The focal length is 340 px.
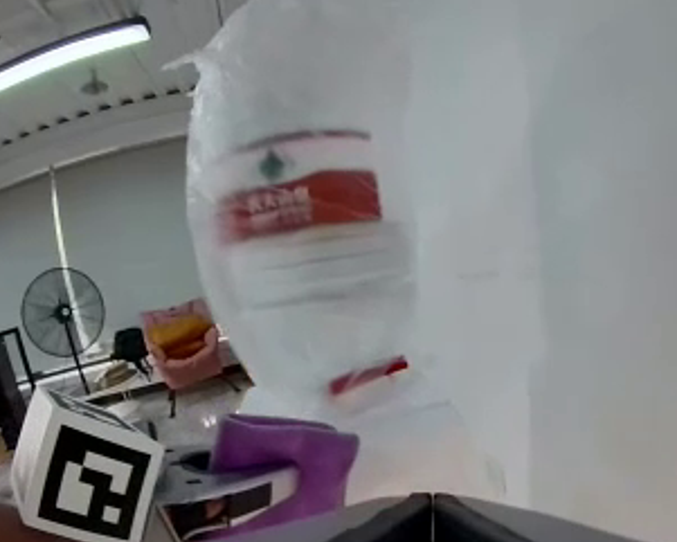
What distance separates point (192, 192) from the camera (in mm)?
392

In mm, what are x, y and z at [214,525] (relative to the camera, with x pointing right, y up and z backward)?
(-89, -155, -185)

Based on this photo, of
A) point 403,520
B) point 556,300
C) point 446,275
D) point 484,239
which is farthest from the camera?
point 446,275

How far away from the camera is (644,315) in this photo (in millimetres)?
325

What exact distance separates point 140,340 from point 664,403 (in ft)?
13.036

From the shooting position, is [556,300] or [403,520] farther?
[556,300]

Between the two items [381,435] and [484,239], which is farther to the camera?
[484,239]

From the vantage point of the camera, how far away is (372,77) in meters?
0.365

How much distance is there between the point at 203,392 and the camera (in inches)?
127.32

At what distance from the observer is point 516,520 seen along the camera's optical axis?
67 mm

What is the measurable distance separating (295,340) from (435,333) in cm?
77.8

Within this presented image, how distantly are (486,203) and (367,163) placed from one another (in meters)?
0.419

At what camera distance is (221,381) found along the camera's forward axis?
11.165 ft

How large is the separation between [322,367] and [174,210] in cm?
352.5

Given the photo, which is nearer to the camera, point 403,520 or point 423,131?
point 403,520

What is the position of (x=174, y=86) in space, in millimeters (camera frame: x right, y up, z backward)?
(-1589, 1713, -3103)

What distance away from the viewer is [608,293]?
0.385 meters

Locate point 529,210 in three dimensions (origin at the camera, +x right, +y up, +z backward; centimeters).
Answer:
(33.4, 12.0, -54.5)

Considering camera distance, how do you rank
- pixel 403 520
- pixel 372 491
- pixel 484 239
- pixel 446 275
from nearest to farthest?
pixel 403 520, pixel 372 491, pixel 484 239, pixel 446 275

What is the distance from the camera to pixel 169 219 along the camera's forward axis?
3.438 meters

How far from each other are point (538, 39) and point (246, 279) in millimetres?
578

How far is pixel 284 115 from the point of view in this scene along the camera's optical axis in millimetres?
349

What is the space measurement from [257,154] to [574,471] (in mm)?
727
